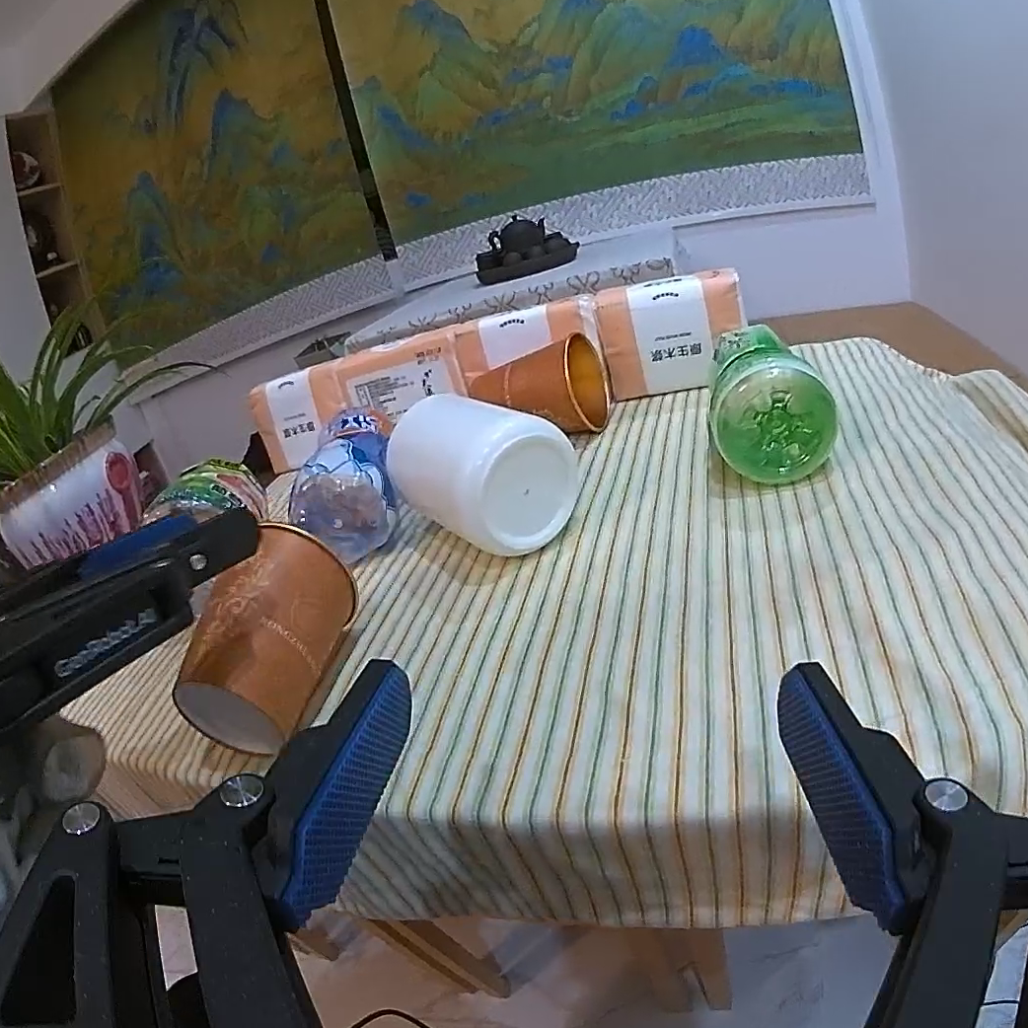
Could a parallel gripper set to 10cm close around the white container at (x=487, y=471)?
Yes.
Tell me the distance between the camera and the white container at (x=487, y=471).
27.5cm.
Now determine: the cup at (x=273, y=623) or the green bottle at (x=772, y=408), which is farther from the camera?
The green bottle.
